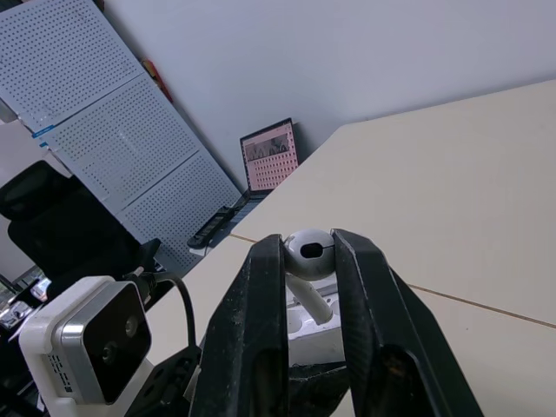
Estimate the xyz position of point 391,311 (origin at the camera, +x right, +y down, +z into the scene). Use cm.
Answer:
(2.2, 2.0, 6.5)

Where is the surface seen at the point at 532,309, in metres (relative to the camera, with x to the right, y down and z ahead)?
(0.189, 0.075, 0.251)

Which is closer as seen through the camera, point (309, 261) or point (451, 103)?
point (309, 261)

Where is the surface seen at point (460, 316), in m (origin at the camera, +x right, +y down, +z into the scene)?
(0.150, 0.089, 0.279)

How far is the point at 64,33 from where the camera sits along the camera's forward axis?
120.7cm

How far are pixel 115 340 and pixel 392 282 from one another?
0.404 feet

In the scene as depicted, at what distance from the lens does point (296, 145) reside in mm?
995

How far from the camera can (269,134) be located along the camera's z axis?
106.4 centimetres

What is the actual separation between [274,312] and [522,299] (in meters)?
0.277

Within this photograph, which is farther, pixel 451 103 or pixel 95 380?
pixel 451 103

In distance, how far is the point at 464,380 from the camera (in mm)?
58

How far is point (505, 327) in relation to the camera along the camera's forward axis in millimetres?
253

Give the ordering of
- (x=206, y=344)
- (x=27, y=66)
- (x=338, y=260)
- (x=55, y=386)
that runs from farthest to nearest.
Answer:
1. (x=27, y=66)
2. (x=55, y=386)
3. (x=338, y=260)
4. (x=206, y=344)

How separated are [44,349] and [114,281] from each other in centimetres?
4.2

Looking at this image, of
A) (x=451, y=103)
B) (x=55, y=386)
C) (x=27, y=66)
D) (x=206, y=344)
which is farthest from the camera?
(x=27, y=66)

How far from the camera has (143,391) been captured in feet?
0.493

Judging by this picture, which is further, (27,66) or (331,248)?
(27,66)

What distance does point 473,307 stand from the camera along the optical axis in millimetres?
280

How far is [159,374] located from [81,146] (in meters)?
1.376

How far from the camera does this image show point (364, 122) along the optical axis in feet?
2.639

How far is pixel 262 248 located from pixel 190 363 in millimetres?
108

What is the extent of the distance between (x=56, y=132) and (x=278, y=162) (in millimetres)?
854

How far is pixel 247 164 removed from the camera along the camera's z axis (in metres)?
1.230
